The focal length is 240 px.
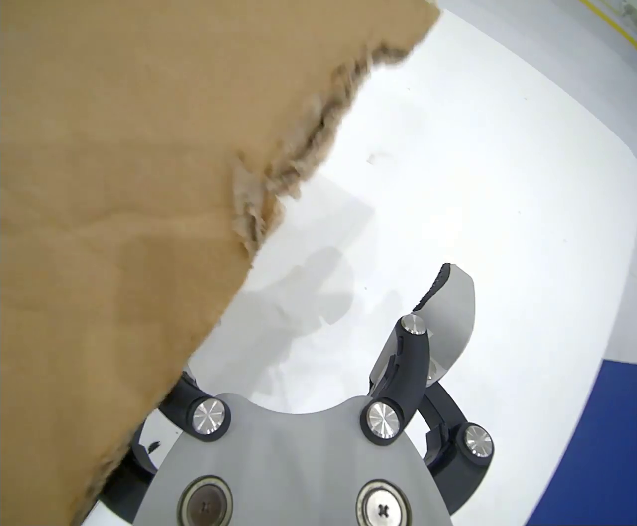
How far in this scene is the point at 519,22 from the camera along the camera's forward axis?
114.4 cm

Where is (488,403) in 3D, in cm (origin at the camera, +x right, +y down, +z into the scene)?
(48.8, 36.2, 59.3)

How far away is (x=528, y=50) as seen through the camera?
1.112m

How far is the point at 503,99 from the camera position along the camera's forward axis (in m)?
1.043

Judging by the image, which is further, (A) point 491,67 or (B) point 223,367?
(A) point 491,67

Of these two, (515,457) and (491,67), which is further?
(491,67)

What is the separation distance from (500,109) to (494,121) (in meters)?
0.103

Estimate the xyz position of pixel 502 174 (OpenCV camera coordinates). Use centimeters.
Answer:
(69.6, -29.9, 78.3)

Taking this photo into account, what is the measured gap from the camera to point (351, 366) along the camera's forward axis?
0.576m

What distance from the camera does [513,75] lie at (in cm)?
107.7

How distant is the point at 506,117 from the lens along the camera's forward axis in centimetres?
101.4

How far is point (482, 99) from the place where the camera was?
1.025 meters

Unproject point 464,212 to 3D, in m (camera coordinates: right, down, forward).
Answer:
(0.511, -0.152, 0.728)

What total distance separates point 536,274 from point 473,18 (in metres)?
1.404

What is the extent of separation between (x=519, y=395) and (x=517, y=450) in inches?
5.10

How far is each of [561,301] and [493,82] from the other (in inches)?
41.69

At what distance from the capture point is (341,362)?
22.66 inches

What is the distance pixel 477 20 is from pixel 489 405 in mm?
1788

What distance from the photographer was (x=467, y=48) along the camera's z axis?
1.087 m

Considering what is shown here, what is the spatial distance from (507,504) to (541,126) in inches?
57.91
